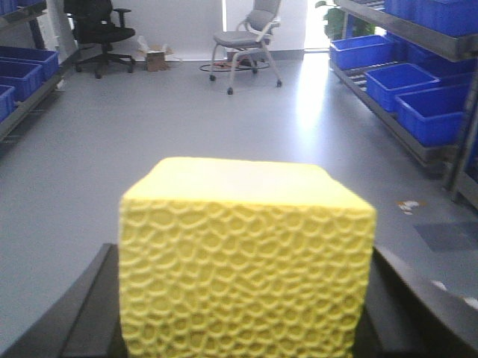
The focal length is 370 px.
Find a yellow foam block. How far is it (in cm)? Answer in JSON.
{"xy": [246, 254], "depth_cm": 7.5}
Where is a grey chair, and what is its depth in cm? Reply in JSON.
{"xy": [246, 38], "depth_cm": 336.2}
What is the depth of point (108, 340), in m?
0.073
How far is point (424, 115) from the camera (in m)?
2.190
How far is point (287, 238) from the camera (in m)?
0.076
